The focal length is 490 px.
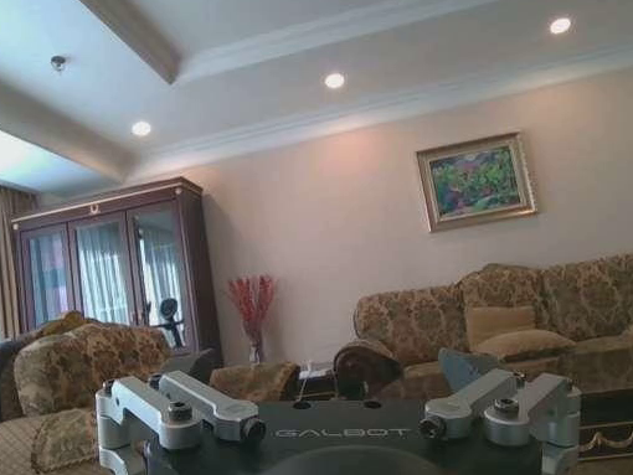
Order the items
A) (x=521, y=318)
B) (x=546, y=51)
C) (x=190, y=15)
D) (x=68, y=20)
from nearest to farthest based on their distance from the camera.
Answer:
1. (x=68, y=20)
2. (x=190, y=15)
3. (x=521, y=318)
4. (x=546, y=51)

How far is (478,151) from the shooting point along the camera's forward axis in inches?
147.42

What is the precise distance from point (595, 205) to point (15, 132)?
3966mm

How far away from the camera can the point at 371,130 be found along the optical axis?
394.4 cm

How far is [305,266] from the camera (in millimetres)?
3867

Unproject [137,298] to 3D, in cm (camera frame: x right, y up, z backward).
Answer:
(-134.7, -45.9, -362.0)

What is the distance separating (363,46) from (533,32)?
119.5 centimetres

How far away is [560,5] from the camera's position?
306.4 centimetres

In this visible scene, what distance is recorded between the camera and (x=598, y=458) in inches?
54.92

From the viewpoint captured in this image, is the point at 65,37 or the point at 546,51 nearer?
the point at 65,37

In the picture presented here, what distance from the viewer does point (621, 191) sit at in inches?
139.80

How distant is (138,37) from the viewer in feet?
9.043

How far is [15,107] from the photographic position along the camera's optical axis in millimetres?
3035

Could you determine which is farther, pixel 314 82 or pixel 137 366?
pixel 314 82

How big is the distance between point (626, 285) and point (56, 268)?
13.459ft

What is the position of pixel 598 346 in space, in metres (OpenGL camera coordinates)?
(1.537, -0.597, -2.685)

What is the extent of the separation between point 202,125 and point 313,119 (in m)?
0.892

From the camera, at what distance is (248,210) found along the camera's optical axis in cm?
402.0

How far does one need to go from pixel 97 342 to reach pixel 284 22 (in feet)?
6.941

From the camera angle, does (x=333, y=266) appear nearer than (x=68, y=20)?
No

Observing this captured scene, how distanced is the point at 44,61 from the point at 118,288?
5.596ft

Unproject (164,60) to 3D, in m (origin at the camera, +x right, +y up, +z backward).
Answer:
(-0.957, 1.115, -3.060)

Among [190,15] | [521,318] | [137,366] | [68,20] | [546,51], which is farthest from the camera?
[546,51]
